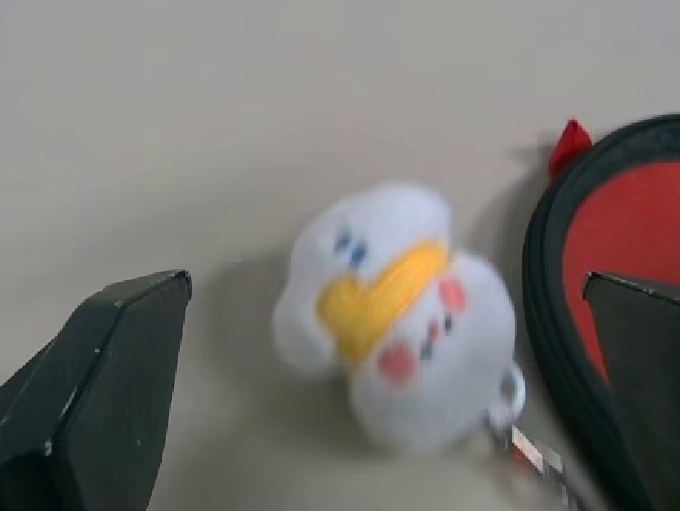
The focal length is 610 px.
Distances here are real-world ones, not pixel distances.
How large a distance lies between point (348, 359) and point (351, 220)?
0.110 feet

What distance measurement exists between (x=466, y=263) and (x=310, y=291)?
0.038 m

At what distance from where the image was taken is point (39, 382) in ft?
0.218

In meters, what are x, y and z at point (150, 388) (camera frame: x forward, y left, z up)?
(0.084, 0.026, -0.018)

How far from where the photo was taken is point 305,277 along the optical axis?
14.7 cm

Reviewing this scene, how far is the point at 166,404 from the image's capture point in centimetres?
9.1

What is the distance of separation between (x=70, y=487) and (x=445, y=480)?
4.50 inches

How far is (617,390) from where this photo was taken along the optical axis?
9.3cm

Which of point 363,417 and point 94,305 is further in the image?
point 363,417

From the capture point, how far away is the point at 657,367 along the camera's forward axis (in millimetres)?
82

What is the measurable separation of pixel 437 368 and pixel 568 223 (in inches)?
3.39

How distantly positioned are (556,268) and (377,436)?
0.076 metres

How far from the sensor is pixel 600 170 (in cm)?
21.0

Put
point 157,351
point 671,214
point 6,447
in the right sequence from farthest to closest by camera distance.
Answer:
point 671,214, point 157,351, point 6,447

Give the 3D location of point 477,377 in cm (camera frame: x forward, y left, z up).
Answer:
(13.9, -3.1, -2.8)

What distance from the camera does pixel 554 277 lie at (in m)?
0.176

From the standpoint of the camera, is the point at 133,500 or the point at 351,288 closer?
the point at 133,500

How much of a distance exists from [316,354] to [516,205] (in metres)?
0.110

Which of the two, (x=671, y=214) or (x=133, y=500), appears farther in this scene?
(x=671, y=214)

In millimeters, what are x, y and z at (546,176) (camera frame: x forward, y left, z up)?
(230, -79, 30)

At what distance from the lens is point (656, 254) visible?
20.0 cm

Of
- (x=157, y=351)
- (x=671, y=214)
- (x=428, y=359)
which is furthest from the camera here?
(x=671, y=214)

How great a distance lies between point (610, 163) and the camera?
0.213 metres
